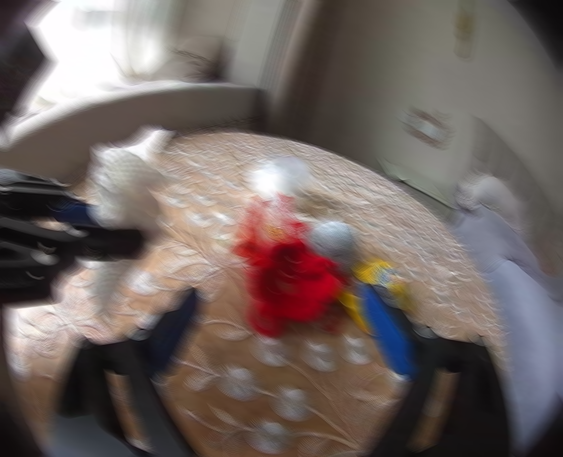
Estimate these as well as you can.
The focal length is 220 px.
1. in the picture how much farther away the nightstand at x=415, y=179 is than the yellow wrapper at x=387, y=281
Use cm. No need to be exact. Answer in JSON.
{"estimate_cm": 90}
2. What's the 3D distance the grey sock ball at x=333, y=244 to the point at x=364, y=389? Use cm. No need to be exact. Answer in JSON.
{"estimate_cm": 13}
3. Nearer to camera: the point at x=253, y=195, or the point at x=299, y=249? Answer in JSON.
{"estimate": "point at x=299, y=249"}
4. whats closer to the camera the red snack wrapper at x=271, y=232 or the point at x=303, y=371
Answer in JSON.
{"estimate": "point at x=303, y=371"}
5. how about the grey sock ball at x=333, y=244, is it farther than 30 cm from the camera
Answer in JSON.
{"estimate": false}
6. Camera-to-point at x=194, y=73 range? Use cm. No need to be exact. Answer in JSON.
{"estimate_cm": 75}
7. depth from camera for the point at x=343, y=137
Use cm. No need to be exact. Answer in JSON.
{"estimate_cm": 127}
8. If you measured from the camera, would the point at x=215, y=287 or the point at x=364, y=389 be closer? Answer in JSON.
{"estimate": "point at x=364, y=389"}
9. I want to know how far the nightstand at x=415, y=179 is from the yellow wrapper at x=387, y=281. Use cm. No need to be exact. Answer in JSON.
{"estimate_cm": 119}
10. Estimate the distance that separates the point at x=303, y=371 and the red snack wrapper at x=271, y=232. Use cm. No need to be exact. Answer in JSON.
{"estimate_cm": 12}
